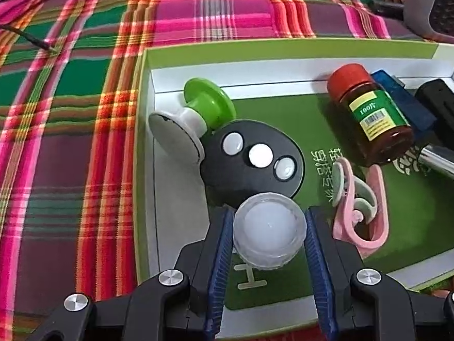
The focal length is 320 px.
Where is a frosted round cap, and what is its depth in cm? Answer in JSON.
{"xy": [270, 225], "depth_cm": 11.1}
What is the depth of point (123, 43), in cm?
21.8
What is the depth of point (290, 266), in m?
0.131
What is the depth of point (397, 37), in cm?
26.5
